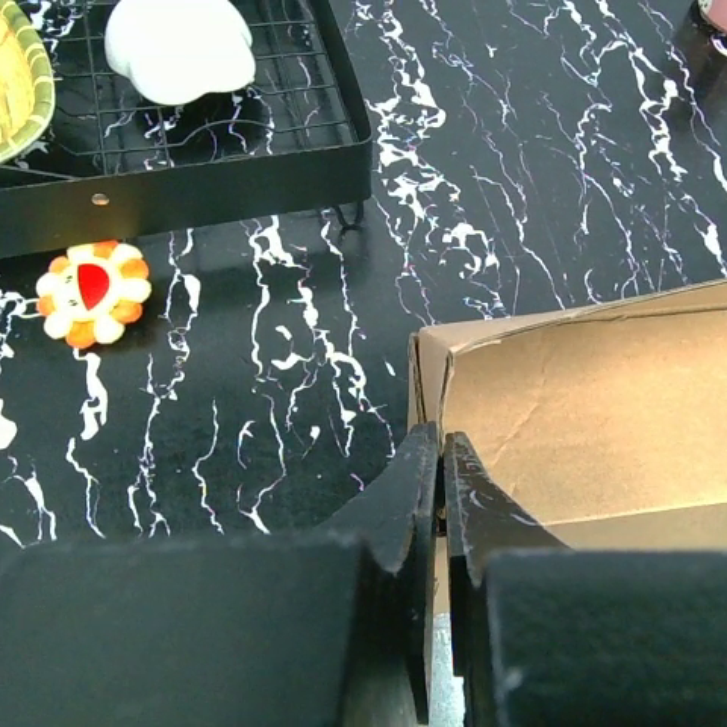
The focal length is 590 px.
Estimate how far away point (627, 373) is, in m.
0.18
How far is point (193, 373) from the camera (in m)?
0.34
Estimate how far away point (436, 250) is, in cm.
40.3
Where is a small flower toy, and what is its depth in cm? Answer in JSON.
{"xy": [93, 288], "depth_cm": 33.4}
